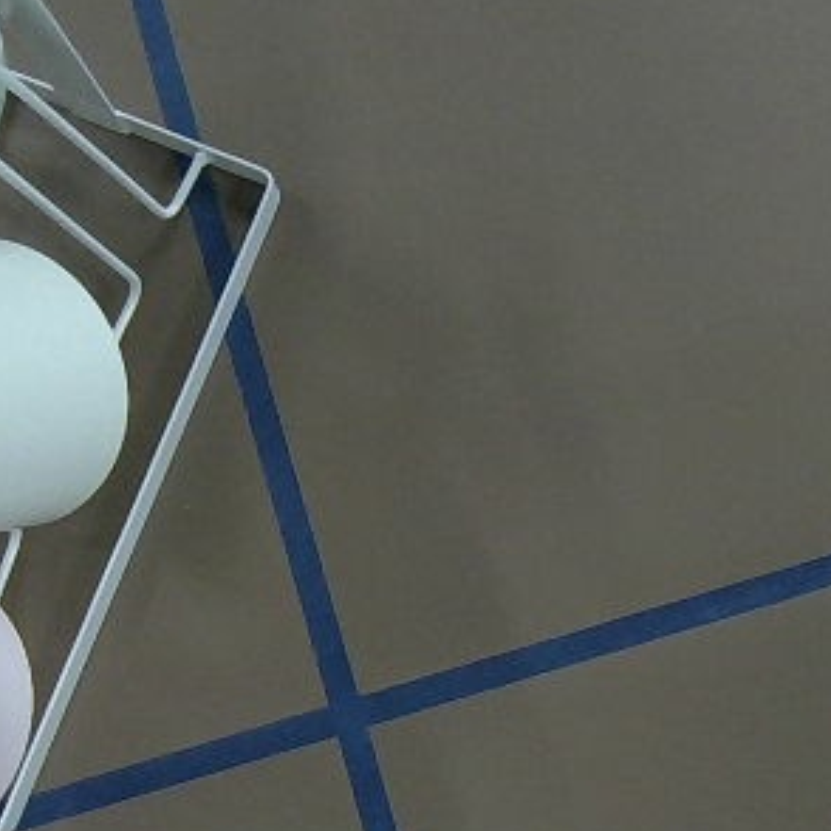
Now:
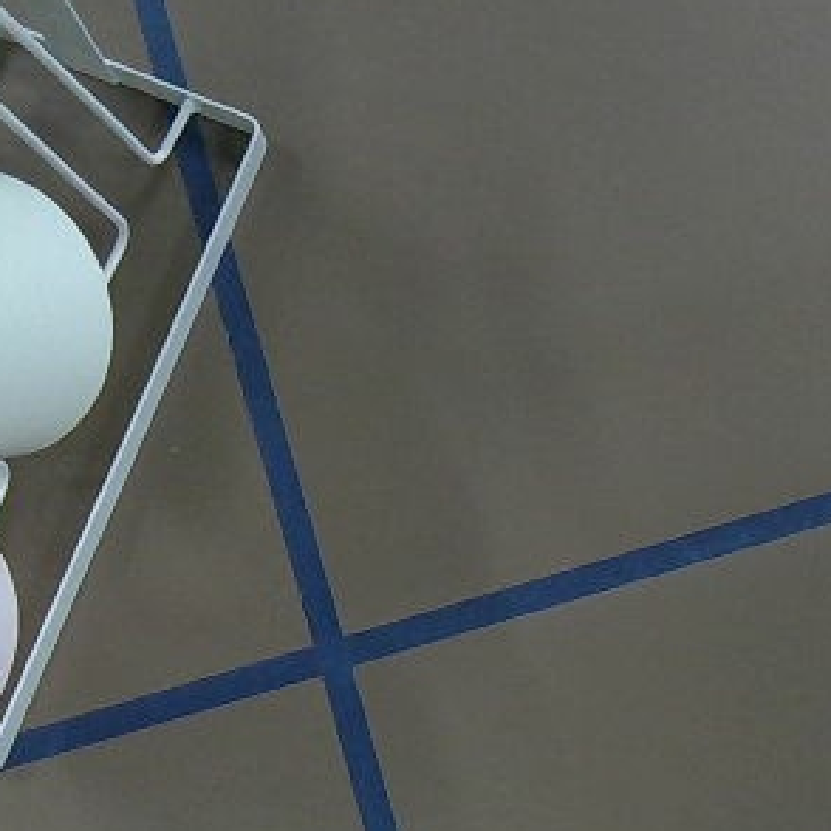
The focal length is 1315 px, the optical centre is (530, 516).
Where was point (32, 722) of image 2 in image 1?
[44, 784]
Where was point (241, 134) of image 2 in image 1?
[254, 185]
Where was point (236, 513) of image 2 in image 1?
[249, 571]
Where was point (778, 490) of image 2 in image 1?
[798, 546]
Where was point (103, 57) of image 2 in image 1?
[112, 108]
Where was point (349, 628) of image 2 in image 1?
[364, 689]
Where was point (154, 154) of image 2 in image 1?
[165, 208]
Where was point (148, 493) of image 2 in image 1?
[160, 551]
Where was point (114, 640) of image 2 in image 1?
[127, 700]
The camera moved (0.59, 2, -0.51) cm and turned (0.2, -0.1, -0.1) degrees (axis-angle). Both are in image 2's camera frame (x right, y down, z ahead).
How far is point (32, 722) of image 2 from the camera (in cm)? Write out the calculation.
In image 1: (44, 784)
Lens distortion: small
With the camera's turn undone = (44, 784) rotated by (-0.2, 0.1, 0.1) degrees = (46, 788)
Disparity in y = 788 - 722 = 66 px
Pixels from centre = 788 - 516 = 272 px
Depth = (focal length · move down - pixels from centre · move ahead) / disparity = (1315 · 2 - 272 · (-0.51)) / 66 = (2630 - (-138.72)) / 66 = 2768.72 / 66 = 42.0 cm
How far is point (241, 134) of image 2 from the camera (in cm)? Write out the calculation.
In image 1: (254, 185)
Lens distortion: small
With the camera's turn undone = (254, 185) rotated by (-0.2, 0.1, 0.1) degrees = (257, 190)
Disparity in y = 190 - 134 = 56 px
Pixels from centre = 190 - 516 = -326 px
Depth = (focal length · move down - pixels from centre · move ahead) / disparity = (1315 · 2 - (-326) · (-0.51)) / 56 = (2630 - 166.26) / 56 = 2463.74 / 56 = 44.0 cm
